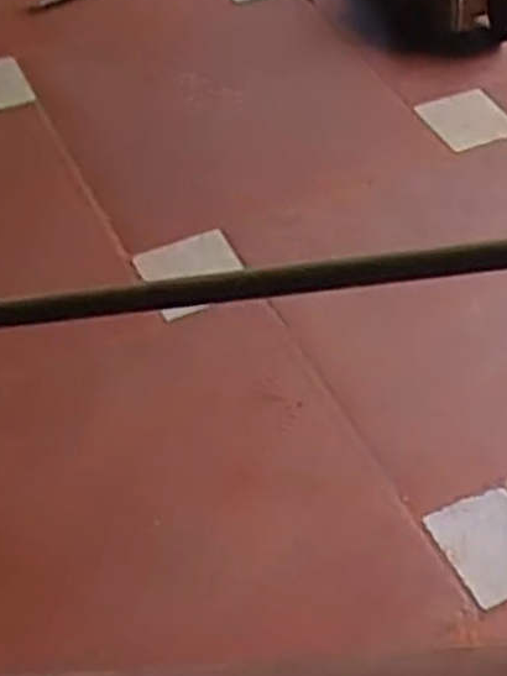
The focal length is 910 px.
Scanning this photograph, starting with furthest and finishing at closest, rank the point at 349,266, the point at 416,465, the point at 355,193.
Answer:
the point at 355,193, the point at 416,465, the point at 349,266

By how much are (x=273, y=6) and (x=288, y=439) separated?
521mm

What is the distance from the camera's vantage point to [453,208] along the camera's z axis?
0.742m

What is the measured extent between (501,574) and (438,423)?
11.5 cm

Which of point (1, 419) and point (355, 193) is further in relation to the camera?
point (355, 193)

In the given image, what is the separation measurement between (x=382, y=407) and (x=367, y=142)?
27.7cm

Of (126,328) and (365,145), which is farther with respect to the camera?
(365,145)

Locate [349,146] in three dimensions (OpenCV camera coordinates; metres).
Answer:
(0.082, -0.161, 0.788)

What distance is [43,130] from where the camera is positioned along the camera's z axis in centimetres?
81.8

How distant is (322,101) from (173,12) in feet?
0.650

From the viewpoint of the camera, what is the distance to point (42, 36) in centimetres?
89.9

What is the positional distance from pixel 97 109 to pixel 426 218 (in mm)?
312

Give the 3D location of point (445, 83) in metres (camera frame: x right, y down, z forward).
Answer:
(0.179, -0.235, 0.859)

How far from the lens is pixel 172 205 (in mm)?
757

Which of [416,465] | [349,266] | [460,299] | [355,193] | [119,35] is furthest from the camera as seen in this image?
[119,35]

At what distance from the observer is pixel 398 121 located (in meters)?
0.822

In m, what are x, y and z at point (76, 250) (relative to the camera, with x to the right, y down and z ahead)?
(-0.135, -0.066, 0.729)

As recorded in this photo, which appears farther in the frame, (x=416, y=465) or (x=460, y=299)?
(x=460, y=299)

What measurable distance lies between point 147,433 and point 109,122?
0.326m

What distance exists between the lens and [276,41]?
2.981ft

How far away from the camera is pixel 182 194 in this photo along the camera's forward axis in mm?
761

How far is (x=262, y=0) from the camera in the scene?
37.59 inches

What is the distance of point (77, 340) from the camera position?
2.167ft
